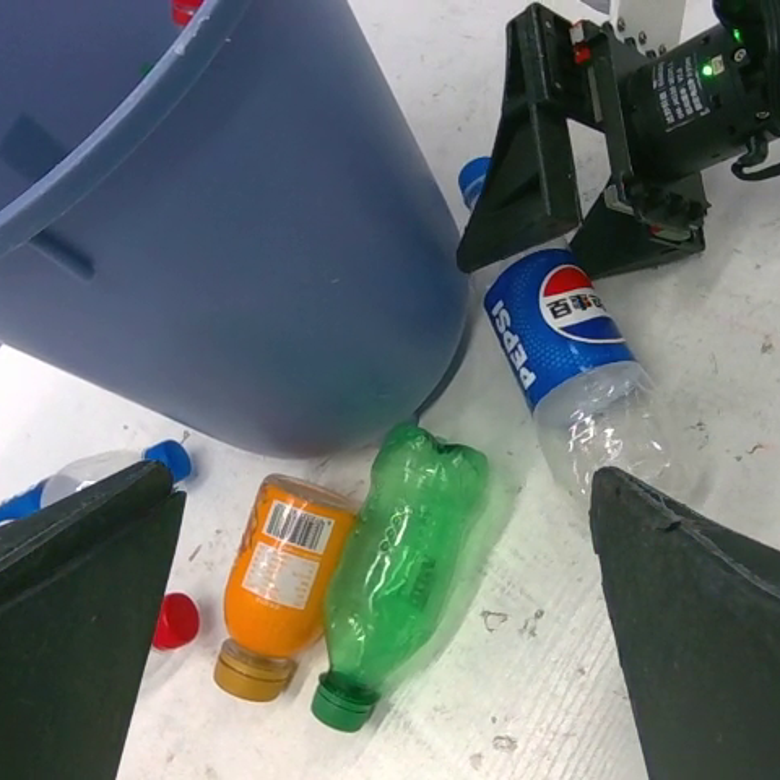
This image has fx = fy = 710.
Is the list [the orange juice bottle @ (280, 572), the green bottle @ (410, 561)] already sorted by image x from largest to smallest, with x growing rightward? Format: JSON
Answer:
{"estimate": "no"}
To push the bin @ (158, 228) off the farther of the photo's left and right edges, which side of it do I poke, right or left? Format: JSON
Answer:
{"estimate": "left"}
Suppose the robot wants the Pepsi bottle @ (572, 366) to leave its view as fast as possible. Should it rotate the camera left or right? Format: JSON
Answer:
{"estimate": "left"}
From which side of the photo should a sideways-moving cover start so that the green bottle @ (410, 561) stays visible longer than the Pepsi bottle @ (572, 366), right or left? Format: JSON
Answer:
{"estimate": "right"}
